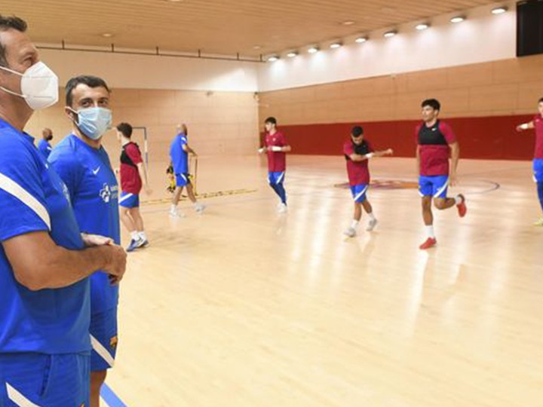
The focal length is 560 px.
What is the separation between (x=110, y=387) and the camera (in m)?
3.66

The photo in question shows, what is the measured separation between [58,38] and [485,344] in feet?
79.3

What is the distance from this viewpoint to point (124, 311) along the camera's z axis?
17.3 feet

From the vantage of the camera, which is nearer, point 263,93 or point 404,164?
point 404,164

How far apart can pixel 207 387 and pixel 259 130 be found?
3008cm

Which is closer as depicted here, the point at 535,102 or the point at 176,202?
the point at 176,202

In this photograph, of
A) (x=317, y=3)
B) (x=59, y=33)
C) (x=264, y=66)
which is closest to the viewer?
(x=317, y=3)

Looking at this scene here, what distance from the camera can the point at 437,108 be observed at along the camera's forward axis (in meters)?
7.56

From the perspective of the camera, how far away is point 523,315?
190 inches

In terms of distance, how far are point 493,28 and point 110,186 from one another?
21.1 meters

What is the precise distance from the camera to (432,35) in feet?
75.5

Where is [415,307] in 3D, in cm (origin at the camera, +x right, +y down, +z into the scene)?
(132, 95, 513)

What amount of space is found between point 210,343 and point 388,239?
14.8 feet

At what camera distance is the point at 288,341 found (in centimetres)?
438

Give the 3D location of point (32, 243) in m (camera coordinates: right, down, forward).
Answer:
(-0.64, 0.11, 1.46)

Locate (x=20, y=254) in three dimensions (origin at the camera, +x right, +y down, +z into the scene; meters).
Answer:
(-0.66, 0.13, 1.45)

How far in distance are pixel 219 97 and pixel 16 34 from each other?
99.2 ft

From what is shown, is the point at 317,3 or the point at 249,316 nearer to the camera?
the point at 249,316

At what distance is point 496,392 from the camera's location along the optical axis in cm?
343

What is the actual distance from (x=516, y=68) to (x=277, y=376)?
19.9 meters

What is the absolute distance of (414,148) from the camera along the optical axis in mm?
24468

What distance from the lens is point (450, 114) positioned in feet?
75.1

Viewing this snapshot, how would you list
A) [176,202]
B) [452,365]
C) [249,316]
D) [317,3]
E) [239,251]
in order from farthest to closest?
1. [317,3]
2. [176,202]
3. [239,251]
4. [249,316]
5. [452,365]
